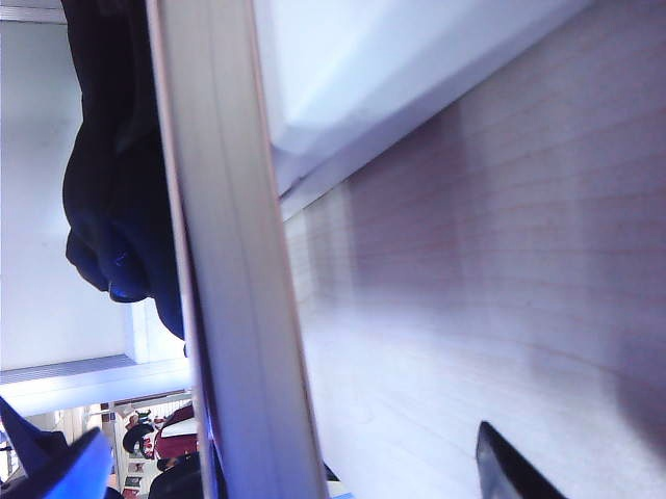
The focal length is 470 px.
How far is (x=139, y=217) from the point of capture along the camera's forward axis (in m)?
0.32

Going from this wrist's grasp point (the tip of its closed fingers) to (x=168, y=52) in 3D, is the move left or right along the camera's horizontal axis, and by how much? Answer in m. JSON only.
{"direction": "left", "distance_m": 0.027}

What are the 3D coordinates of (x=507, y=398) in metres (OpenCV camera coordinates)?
(0.044, 0.040, 0.125)

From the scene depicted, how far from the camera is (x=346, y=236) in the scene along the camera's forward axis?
0.23m

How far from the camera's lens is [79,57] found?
1.090 feet

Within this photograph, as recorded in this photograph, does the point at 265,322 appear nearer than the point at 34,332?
Yes

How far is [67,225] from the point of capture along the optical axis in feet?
2.42

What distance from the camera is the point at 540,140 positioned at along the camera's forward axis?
0.337 ft

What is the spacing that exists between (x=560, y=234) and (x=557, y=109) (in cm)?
2.6

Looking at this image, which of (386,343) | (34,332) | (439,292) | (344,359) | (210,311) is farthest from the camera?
(34,332)

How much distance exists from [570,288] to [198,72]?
0.298 ft

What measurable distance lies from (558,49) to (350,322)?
0.17 metres

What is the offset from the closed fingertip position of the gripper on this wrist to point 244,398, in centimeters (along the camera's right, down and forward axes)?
(-1.1, -0.6, 0.3)

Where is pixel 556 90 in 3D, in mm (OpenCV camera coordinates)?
(44, -32, 97)

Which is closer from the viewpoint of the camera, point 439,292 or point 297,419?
point 297,419

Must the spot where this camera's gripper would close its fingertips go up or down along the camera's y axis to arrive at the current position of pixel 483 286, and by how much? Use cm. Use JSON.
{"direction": "up", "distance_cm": 2.7}

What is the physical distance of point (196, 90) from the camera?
0.331ft

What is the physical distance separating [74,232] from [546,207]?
0.35m

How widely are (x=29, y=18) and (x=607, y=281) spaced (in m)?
0.91

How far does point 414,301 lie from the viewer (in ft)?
0.56

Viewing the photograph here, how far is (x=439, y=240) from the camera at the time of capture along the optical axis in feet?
0.48

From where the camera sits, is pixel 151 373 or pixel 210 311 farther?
pixel 151 373

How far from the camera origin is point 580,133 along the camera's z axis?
93 mm

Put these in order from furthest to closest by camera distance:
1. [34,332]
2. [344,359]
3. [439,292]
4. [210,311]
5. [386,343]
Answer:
[34,332] → [344,359] → [386,343] → [439,292] → [210,311]

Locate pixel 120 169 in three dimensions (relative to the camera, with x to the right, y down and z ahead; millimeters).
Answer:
(-145, -52, 315)

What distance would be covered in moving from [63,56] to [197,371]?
0.85m

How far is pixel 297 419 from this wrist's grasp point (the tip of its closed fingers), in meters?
0.005
